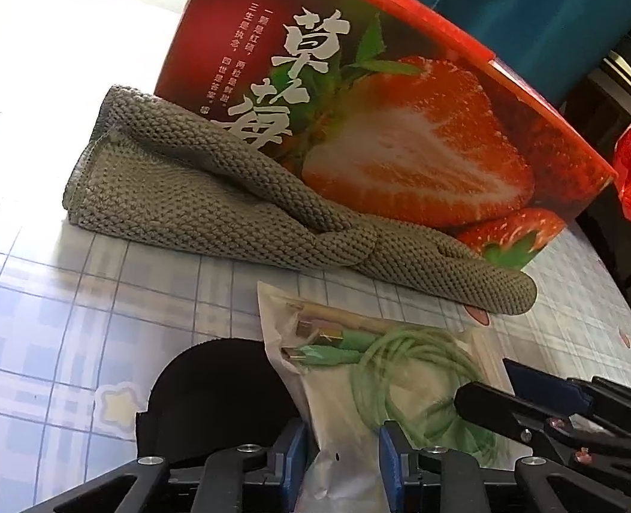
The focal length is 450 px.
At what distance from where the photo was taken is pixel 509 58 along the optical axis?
53.0cm

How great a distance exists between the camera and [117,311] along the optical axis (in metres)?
0.17

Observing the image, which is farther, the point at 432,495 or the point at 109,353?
the point at 109,353

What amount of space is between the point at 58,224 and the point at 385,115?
0.17 meters

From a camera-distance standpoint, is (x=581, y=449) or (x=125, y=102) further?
(x=125, y=102)

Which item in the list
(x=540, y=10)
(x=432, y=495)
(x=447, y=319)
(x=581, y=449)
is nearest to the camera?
(x=432, y=495)

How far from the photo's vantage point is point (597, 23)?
17.85 inches

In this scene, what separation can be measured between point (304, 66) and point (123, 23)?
0.27m

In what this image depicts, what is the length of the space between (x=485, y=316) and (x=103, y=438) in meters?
0.26

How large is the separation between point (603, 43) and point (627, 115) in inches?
6.53

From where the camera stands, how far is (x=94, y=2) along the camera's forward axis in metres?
0.37

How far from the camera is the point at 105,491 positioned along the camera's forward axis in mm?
74

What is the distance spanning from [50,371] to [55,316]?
24mm

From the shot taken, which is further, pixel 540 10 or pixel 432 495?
pixel 540 10

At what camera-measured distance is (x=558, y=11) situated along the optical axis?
46.3 cm

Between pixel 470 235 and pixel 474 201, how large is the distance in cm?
3.3

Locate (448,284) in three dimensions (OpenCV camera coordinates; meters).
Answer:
(0.080, 0.016, 0.261)

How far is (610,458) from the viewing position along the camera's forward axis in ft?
0.43

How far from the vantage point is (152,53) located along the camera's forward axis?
0.33 meters

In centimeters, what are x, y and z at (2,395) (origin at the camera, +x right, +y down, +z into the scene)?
(-10.8, 4.2, 12.0)

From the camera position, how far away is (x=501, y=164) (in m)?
0.26

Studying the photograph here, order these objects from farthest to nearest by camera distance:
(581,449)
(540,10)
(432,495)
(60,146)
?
(540,10) → (60,146) → (581,449) → (432,495)

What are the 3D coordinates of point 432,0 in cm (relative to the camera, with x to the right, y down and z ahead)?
(14.0, -32.9, 48.6)
